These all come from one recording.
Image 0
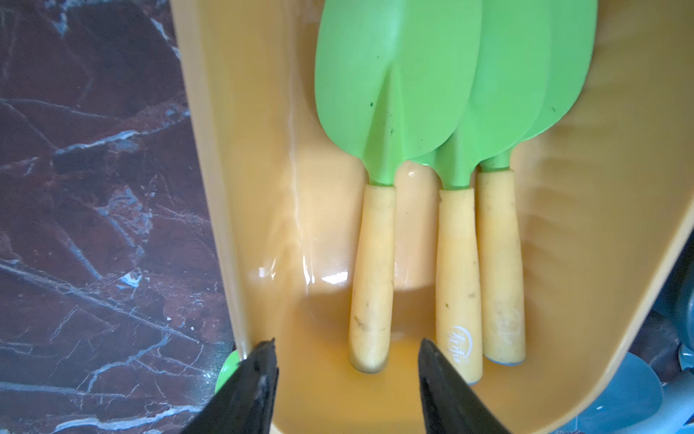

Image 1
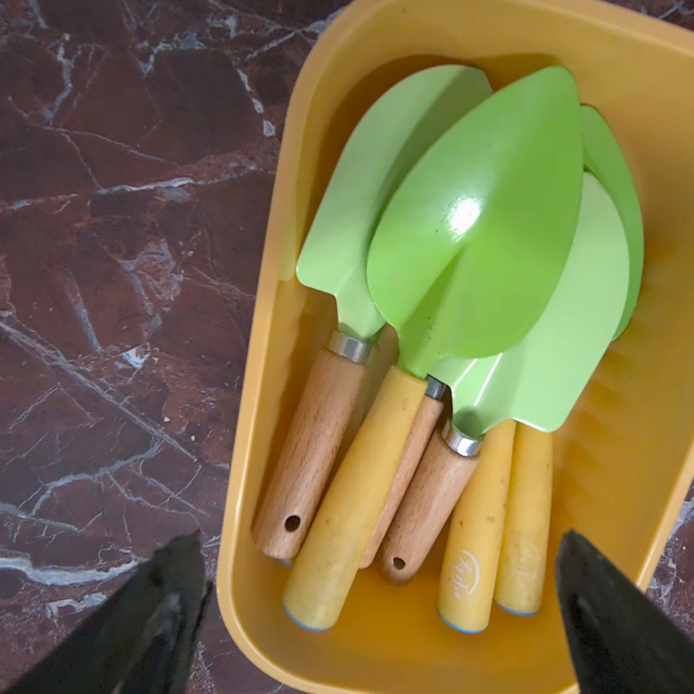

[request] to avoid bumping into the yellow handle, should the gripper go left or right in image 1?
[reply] Left
